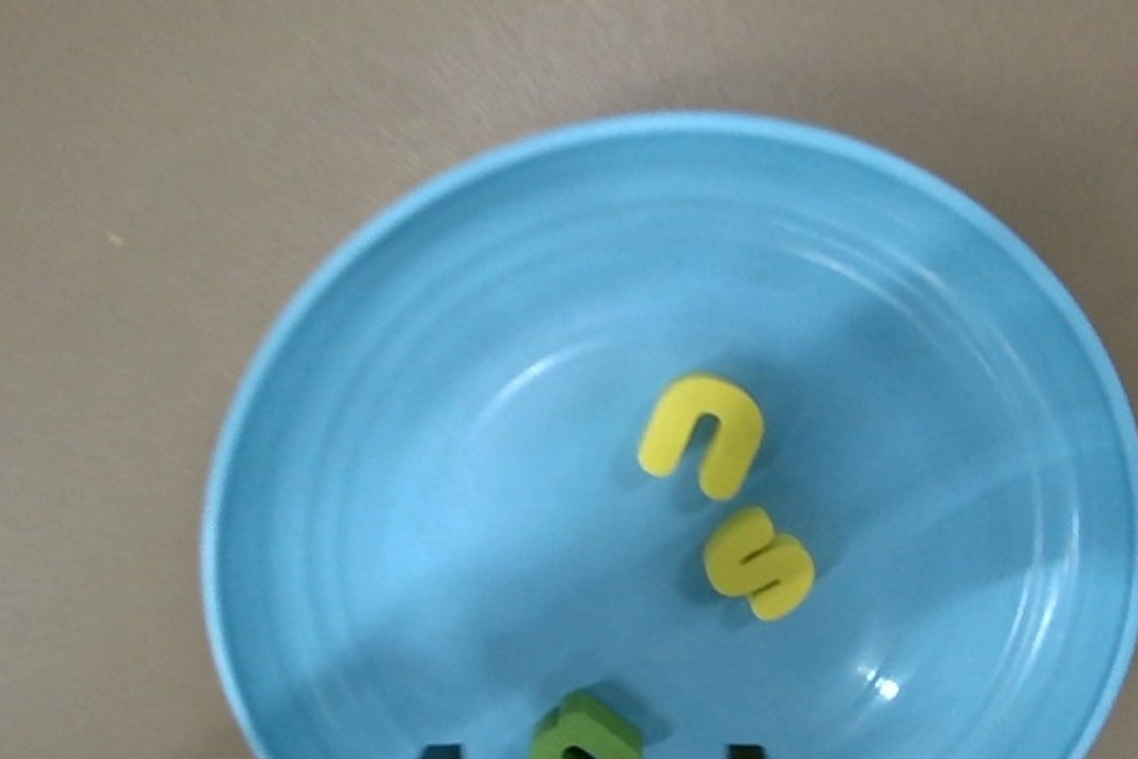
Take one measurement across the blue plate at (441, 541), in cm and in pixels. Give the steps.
Actual size ≈ 19.1 cm
Opposite edges: (228, 696), (1111, 369)
Apparent size = √((1111 - 228)² + (696 - 369)²) = 942 px
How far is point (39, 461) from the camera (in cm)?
18.3
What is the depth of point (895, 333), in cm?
17.2
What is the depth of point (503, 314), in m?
0.170
